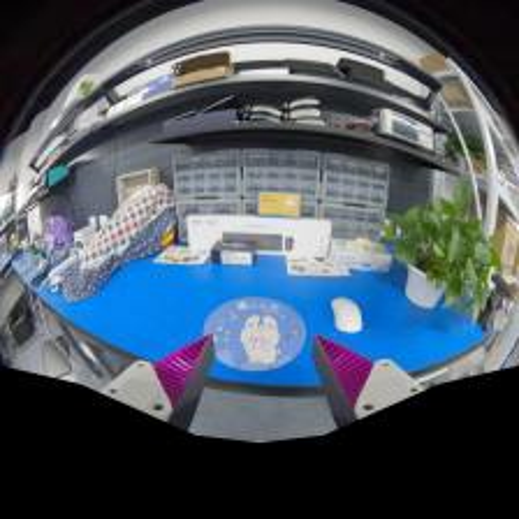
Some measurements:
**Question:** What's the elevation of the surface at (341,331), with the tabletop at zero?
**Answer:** 0 mm

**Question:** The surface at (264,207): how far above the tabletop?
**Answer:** 175 mm

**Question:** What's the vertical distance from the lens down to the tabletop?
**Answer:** 310 mm

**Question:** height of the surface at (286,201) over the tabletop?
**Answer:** 199 mm

